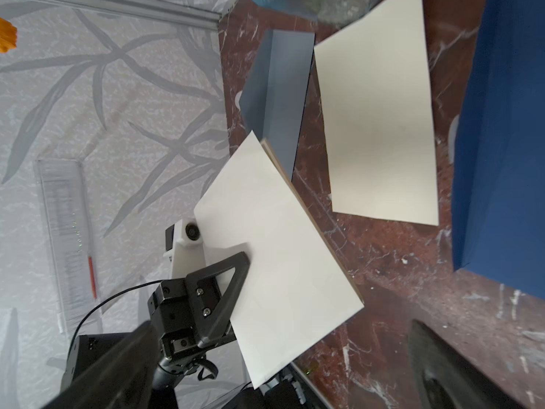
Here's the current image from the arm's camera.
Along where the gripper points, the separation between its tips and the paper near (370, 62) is 24.4 cm.
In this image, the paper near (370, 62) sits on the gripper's right.
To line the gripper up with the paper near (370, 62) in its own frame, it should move 9.8 cm right and 8.2 cm up.
